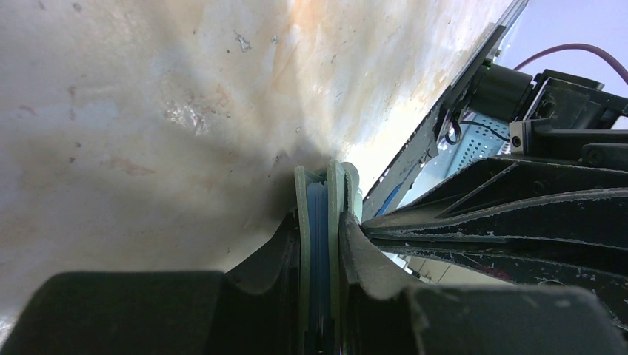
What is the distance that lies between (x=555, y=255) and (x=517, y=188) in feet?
0.133

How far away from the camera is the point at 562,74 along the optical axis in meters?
0.341

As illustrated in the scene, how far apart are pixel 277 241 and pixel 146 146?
5.0 cm

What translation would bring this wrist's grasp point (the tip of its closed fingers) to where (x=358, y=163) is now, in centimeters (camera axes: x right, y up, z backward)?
(2.5, 2.8, -5.4)

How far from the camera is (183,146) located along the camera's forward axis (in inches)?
3.06

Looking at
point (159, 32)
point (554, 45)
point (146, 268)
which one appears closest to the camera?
point (159, 32)

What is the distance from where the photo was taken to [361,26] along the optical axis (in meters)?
0.124

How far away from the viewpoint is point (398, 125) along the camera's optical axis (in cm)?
24.1

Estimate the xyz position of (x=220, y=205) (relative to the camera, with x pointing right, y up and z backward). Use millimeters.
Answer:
(-32, -9, -102)

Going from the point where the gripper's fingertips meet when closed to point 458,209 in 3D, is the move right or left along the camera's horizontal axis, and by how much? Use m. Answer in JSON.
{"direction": "right", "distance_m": 0.065}

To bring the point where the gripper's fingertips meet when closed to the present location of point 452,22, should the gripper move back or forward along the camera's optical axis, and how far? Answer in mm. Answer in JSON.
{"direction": "forward", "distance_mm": 82}

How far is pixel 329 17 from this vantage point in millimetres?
102

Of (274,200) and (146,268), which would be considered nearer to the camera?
(146,268)

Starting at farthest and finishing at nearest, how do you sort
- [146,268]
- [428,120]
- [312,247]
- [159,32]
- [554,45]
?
[554,45] → [428,120] → [312,247] → [146,268] → [159,32]

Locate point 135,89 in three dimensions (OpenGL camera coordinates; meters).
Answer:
(-0.035, 0.017, -0.061)

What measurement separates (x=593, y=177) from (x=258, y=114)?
12.5 cm

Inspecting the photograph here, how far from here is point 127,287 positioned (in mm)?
33

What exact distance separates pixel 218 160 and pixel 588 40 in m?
0.726

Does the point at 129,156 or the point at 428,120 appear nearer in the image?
the point at 129,156

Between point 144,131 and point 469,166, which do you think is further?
point 469,166

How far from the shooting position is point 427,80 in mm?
250

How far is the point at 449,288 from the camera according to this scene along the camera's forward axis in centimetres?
3.3

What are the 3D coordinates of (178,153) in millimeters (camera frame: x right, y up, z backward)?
(-34, 6, -77)

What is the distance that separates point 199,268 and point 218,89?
0.209 feet

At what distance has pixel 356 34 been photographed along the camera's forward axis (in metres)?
0.122

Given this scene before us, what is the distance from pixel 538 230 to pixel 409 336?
11.3 centimetres

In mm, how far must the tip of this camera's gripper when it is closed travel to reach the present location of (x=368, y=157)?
81
